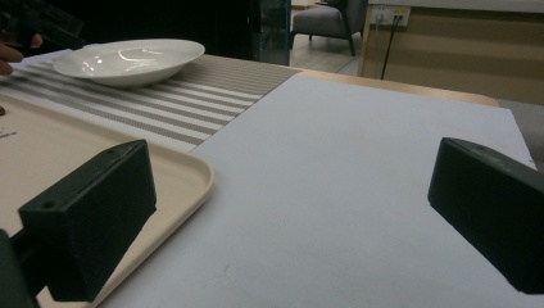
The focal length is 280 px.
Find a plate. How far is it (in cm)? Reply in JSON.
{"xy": [128, 60], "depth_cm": 48.1}
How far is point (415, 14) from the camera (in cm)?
128.9
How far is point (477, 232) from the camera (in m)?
0.077
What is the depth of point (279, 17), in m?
1.879
